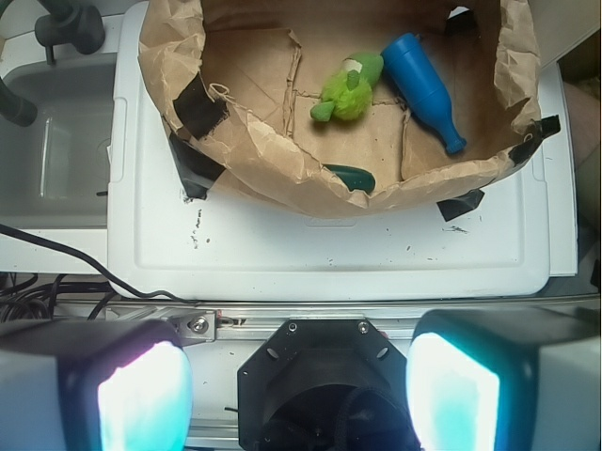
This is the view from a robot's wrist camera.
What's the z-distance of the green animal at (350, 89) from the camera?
254 mm
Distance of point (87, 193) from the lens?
305 mm
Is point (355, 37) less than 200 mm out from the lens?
no
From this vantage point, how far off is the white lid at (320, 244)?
278 mm
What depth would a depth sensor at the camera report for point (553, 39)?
248 mm
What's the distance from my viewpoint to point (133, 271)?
283 mm
